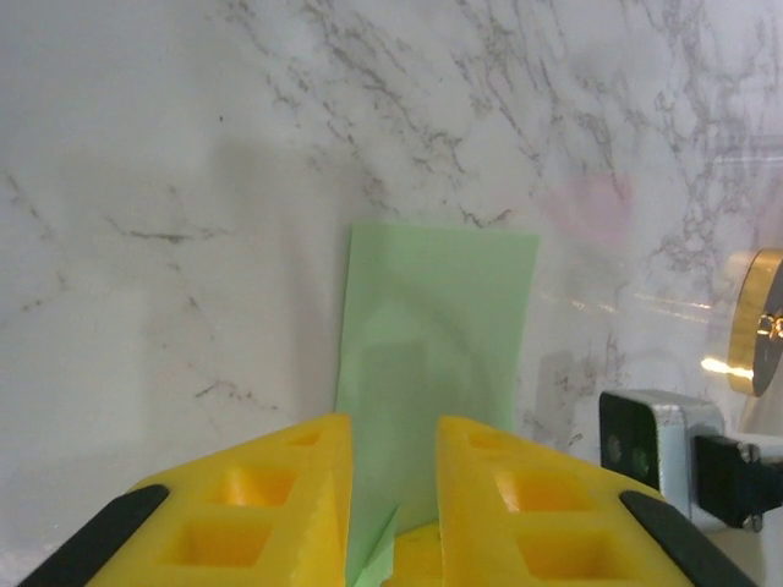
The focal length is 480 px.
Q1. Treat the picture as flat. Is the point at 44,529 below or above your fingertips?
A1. Below

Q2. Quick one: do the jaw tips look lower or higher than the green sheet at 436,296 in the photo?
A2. Lower

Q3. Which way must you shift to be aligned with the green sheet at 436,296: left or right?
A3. right

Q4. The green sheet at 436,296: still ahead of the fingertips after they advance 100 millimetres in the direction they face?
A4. No

